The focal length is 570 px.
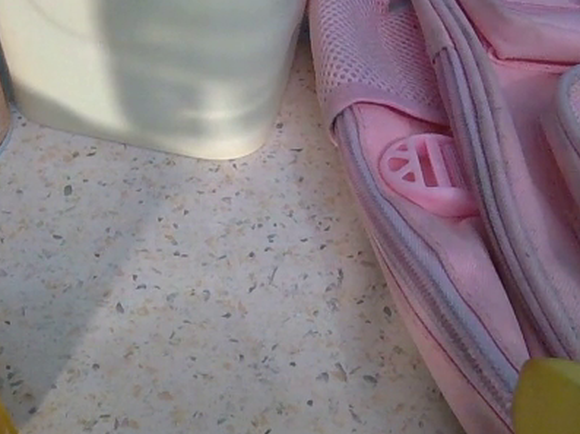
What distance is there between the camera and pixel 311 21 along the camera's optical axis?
0.814ft

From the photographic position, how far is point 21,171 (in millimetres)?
217

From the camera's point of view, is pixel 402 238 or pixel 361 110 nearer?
pixel 402 238

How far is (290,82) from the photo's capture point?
271 millimetres

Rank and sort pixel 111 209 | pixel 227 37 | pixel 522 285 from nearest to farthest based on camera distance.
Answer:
pixel 522 285 → pixel 227 37 → pixel 111 209

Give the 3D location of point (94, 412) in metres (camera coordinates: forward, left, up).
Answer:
(0.163, 0.057, -0.057)

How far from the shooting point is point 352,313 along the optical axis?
7.74 inches

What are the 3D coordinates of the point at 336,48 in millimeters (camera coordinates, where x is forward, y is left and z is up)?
(230, -19, 68)

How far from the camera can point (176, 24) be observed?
0.607 ft

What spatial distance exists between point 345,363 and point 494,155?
82mm

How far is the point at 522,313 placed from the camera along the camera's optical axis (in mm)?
167

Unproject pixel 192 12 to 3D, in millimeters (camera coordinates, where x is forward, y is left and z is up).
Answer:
(181, 32, 67)

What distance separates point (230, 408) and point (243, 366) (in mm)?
14

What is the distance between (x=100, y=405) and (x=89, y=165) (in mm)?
99

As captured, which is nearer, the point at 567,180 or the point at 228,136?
the point at 567,180

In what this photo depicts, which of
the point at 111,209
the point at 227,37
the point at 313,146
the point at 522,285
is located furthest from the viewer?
the point at 313,146

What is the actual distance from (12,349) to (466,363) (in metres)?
0.13

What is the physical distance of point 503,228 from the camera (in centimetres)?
17.8

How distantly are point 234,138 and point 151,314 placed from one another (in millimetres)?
78

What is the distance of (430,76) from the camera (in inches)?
9.60

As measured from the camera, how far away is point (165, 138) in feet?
0.74

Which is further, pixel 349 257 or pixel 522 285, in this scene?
pixel 349 257

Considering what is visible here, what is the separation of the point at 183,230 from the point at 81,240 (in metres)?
0.04
